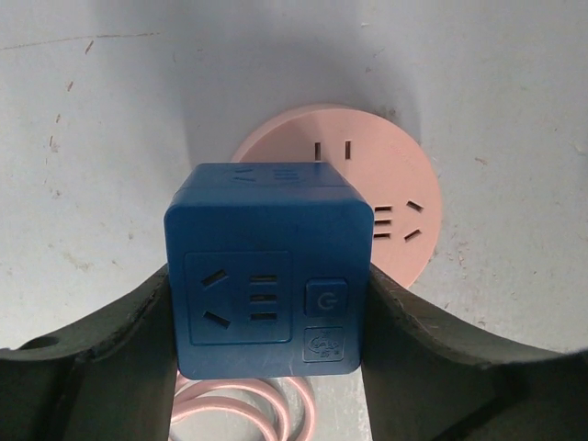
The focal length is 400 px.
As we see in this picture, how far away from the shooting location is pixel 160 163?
18.6 centimetres

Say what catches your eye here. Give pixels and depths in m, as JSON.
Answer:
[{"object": "blue cube plug", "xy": [268, 266], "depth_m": 0.112}, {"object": "pink round socket", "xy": [411, 175], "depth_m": 0.172}]

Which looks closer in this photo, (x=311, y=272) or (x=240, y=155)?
(x=311, y=272)

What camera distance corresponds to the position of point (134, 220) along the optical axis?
193 millimetres

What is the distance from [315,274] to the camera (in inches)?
4.52

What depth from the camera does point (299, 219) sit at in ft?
0.357

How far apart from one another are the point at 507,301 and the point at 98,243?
230 mm

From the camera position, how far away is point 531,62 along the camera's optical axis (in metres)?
0.191

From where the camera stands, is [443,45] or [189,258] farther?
[443,45]

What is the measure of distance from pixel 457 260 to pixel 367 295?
0.122 meters

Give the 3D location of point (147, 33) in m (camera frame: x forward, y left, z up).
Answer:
(0.168, 0.064, 0.081)

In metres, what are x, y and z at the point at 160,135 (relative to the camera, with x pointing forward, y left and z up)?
(0.182, 0.063, 0.040)

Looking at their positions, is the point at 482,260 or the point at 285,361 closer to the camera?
the point at 285,361

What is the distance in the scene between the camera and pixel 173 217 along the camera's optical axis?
0.104 meters

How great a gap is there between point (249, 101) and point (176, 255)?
0.099 m

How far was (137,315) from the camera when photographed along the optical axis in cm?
9.2

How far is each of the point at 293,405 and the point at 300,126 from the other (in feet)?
0.559

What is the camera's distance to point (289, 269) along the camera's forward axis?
114 mm
